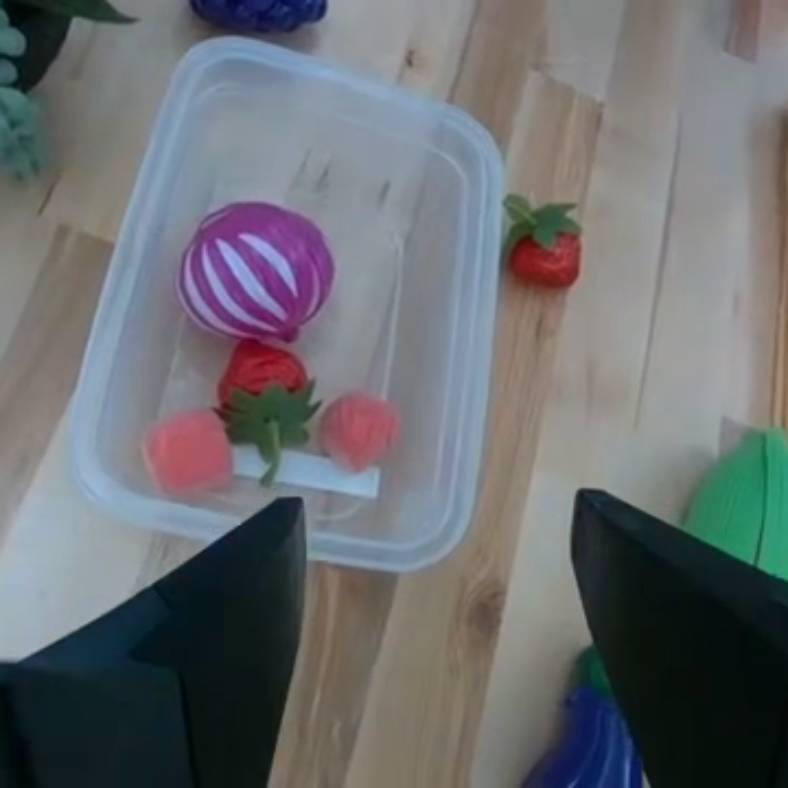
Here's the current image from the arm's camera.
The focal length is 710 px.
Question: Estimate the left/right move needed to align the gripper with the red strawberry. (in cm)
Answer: 4.6 to the left

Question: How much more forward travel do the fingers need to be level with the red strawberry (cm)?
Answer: 12.8

